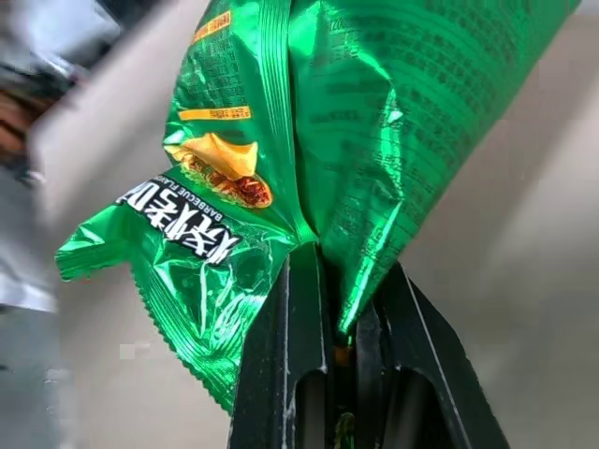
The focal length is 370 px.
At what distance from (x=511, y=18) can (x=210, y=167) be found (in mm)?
93

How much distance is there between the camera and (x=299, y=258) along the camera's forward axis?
0.083 metres

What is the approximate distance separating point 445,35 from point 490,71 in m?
0.011

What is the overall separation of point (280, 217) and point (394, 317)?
0.053 metres

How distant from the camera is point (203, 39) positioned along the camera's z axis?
0.120 meters

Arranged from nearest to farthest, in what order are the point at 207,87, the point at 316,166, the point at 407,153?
1. the point at 407,153
2. the point at 316,166
3. the point at 207,87

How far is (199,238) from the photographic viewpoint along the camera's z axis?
116mm

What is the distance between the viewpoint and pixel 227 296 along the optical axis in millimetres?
106

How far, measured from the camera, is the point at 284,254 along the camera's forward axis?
0.106m

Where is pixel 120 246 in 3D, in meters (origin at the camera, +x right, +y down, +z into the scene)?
(-0.061, 0.008, 0.129)

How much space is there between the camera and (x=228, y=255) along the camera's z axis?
111mm

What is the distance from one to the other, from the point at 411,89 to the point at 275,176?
0.051 metres

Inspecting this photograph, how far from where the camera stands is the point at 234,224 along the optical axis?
116mm

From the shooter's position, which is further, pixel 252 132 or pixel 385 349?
pixel 252 132

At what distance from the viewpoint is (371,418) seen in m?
0.062

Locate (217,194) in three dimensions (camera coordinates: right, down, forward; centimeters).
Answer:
(-2.5, -1.0, 12.2)

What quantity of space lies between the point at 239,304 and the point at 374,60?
0.071 meters

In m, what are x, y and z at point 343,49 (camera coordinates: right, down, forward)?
(0.009, -0.033, 0.070)

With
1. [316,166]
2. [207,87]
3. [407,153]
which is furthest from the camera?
[207,87]

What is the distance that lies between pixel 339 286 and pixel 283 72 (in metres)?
0.055

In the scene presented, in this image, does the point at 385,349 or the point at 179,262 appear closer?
the point at 385,349

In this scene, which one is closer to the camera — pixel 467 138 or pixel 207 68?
pixel 467 138

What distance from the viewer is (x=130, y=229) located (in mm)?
128
